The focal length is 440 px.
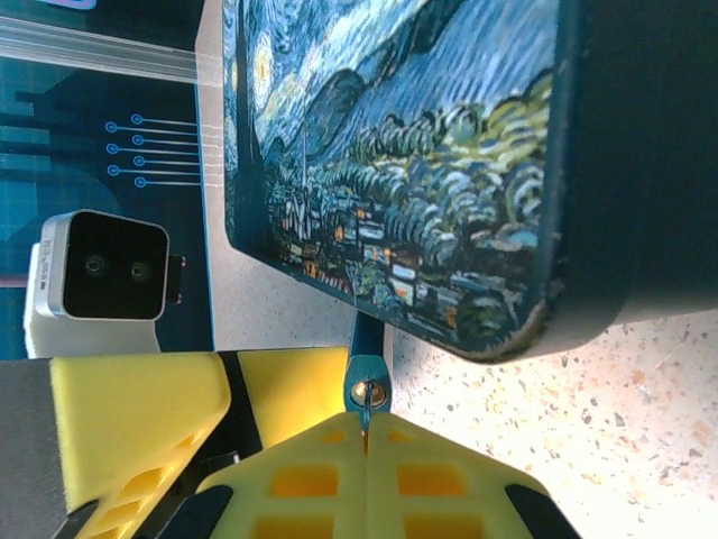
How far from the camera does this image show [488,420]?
6.34 inches

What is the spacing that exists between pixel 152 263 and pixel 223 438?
3.13 inches

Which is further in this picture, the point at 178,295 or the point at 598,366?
the point at 178,295

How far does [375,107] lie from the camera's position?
79 mm

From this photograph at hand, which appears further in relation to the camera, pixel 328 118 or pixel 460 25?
pixel 328 118

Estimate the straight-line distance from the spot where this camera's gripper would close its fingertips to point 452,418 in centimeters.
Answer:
9.7

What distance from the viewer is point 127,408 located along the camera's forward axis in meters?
0.10

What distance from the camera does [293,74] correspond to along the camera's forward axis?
0.366ft

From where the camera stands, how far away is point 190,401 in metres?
0.10

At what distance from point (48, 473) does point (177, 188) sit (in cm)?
73.5

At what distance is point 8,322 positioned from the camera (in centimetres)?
62.6

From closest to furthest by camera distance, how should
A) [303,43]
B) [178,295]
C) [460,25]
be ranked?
[460,25]
[303,43]
[178,295]

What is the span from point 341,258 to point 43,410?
0.249 feet

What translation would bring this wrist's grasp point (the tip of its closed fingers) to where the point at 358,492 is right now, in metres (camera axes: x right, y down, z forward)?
(-0.002, -0.003, -0.031)

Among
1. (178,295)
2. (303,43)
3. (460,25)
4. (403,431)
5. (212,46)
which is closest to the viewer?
(460,25)

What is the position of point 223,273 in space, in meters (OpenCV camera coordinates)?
(-0.184, -0.001, 0.591)

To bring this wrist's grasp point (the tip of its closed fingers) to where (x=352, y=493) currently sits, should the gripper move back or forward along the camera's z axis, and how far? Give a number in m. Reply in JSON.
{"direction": "back", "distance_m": 0.031}

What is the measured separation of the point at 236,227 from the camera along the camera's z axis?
177 mm

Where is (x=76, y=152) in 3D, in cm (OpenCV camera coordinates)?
(-45.3, -19.5, 69.4)

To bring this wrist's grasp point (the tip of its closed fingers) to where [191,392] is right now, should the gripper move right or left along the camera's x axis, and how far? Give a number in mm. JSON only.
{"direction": "left", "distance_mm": 41}

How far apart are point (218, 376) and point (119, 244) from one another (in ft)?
0.33

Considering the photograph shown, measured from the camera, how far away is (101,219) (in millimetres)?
171

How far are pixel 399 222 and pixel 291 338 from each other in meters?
0.29

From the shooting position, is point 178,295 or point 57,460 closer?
point 57,460

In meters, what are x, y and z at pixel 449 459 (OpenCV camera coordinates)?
(0.014, 0.030, 0.071)

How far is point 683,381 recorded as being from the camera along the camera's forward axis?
4.05 inches

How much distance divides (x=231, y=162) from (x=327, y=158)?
0.10 metres
